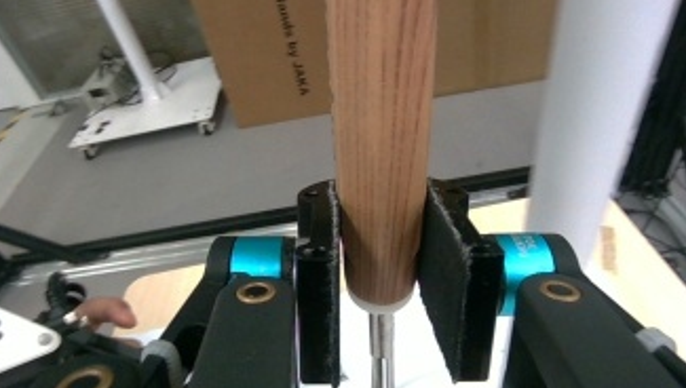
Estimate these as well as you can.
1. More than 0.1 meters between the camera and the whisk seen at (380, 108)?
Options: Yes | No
No
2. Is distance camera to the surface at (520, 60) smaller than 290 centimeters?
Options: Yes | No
Yes
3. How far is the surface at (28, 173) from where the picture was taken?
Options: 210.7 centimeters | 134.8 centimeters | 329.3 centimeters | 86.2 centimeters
210.7 centimeters
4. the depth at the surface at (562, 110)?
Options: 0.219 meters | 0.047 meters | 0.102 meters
0.102 meters
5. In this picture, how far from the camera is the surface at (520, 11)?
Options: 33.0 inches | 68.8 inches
68.8 inches
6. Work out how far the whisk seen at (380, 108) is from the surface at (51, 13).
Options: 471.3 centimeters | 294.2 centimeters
294.2 centimeters
